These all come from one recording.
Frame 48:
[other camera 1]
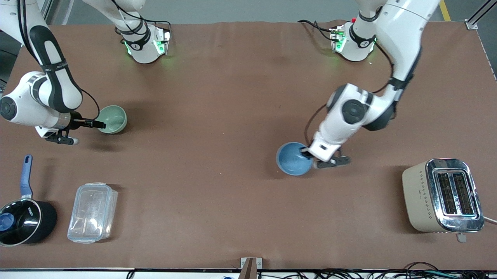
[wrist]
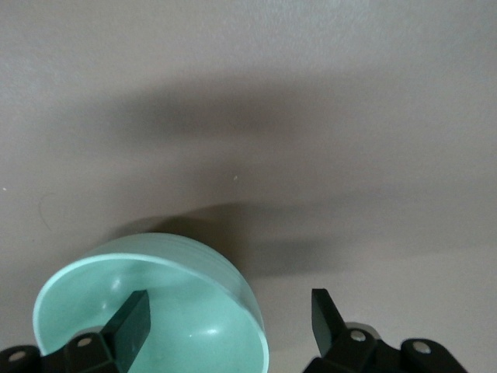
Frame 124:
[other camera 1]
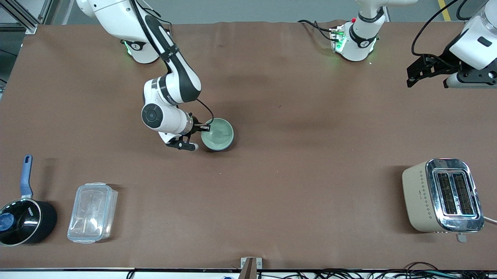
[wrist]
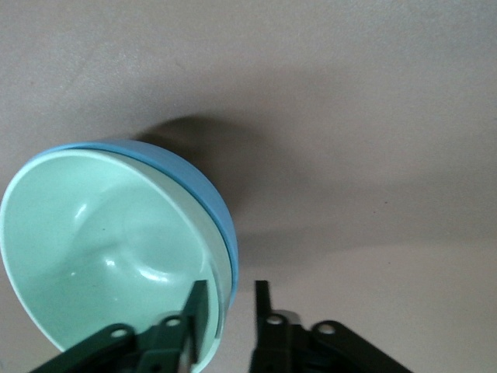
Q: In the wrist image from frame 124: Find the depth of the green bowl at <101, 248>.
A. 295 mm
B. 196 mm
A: B. 196 mm
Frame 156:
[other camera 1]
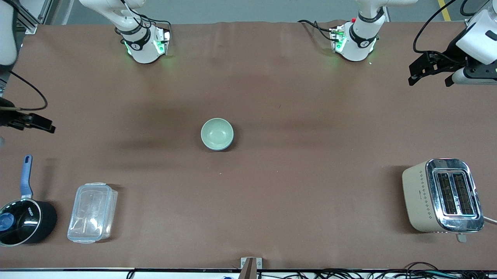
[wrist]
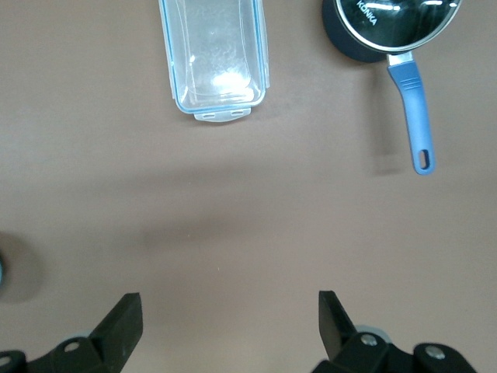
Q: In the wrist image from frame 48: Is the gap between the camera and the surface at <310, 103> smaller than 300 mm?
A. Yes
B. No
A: A. Yes
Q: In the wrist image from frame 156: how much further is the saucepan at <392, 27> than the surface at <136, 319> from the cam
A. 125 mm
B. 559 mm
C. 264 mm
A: C. 264 mm
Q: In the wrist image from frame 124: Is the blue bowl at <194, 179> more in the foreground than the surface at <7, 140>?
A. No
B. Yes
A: B. Yes
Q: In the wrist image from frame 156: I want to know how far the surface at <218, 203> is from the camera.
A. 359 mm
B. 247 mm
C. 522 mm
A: C. 522 mm
